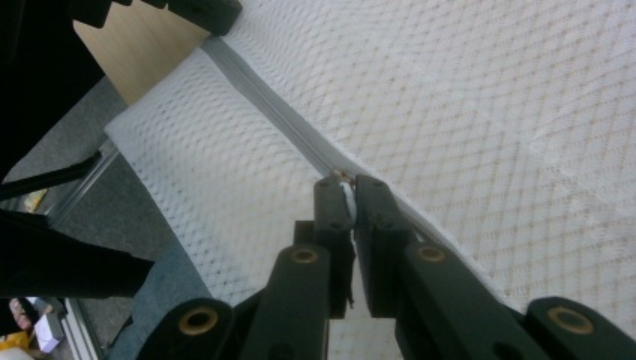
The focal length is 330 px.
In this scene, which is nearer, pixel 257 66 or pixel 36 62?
pixel 257 66

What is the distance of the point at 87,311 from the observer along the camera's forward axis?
1.067 metres

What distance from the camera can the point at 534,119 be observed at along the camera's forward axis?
0.144 m

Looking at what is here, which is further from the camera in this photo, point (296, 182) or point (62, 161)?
point (62, 161)

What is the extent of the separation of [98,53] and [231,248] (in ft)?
0.731

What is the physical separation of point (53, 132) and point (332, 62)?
5.214 feet

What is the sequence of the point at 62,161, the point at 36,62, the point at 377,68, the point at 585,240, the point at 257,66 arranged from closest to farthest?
the point at 585,240, the point at 377,68, the point at 257,66, the point at 36,62, the point at 62,161

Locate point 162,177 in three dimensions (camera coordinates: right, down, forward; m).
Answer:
(-0.097, -0.001, 0.203)

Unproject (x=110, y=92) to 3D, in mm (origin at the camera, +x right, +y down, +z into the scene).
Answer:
(-796, -336, 1244)

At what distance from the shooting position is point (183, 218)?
194 mm

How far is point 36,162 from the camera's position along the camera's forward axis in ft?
4.337

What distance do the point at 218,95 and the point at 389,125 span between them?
0.111m

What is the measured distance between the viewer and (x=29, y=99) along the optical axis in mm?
1015

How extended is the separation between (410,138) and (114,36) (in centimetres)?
26.3

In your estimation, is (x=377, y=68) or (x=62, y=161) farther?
(x=62, y=161)

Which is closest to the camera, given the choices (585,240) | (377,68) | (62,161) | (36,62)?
(585,240)

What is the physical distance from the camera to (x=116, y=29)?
10.76 inches

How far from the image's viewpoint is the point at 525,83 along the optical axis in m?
0.148

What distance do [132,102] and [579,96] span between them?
0.898 ft

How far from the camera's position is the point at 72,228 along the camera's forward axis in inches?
45.63

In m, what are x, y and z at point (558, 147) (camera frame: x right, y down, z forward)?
(0.103, -0.014, 0.139)

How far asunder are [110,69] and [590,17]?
1.033 ft

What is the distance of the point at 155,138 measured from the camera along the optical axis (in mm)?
211
